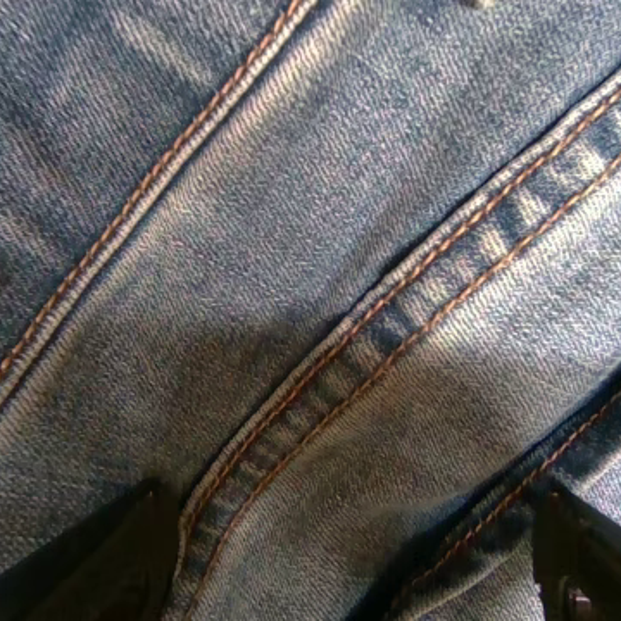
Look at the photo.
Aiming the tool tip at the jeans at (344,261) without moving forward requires 0.1 cm left and 4.0 cm up.
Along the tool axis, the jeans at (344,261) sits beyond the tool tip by 1.2 cm.
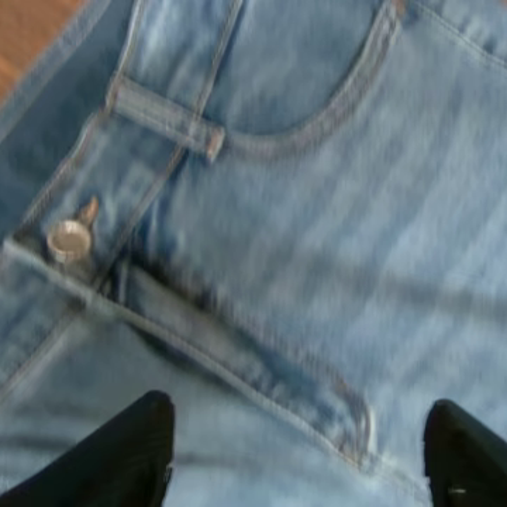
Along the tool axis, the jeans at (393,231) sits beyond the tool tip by 13.5 cm.
